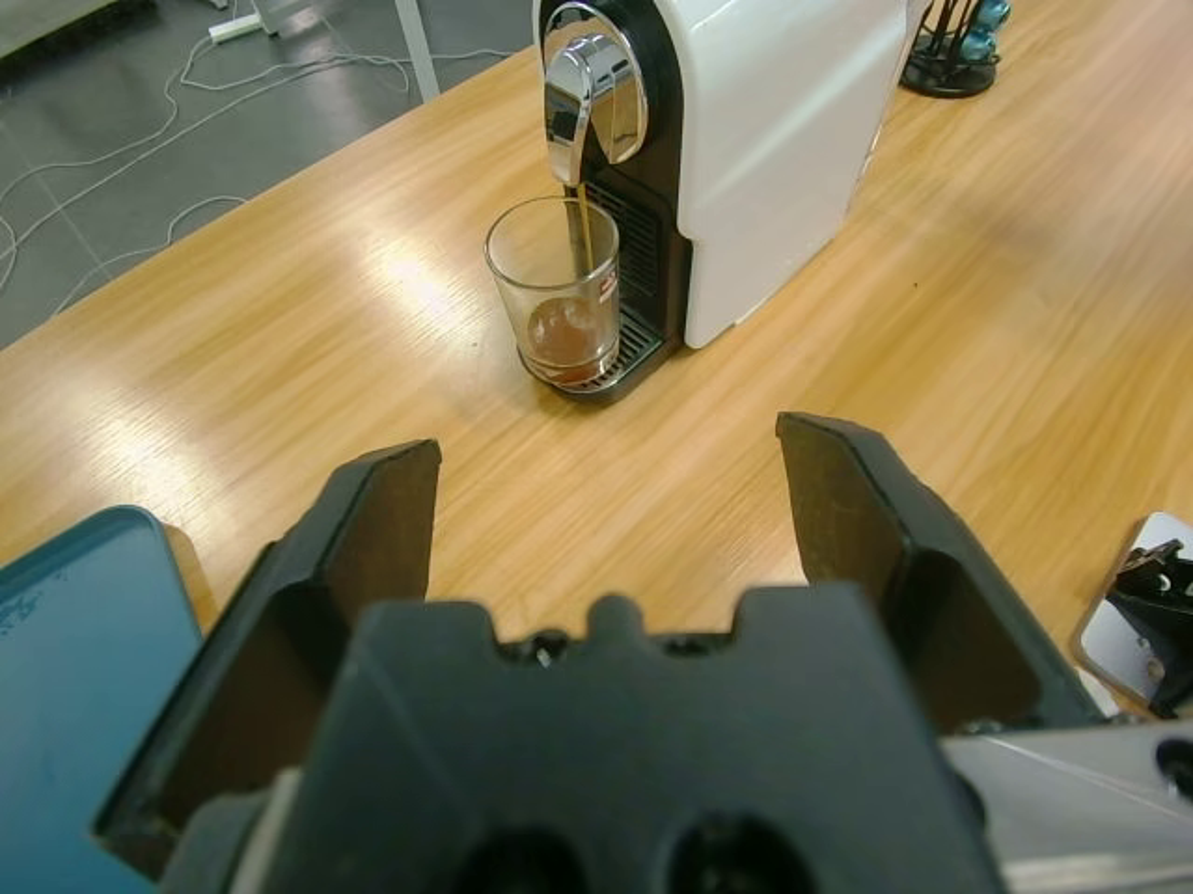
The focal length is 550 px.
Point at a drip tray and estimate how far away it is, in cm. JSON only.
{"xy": [640, 339], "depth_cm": 37.0}
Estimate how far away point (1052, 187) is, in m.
0.458
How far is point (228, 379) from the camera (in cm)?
40.3
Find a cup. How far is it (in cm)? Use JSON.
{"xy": [552, 259], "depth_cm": 34.0}
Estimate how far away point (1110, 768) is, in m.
0.046
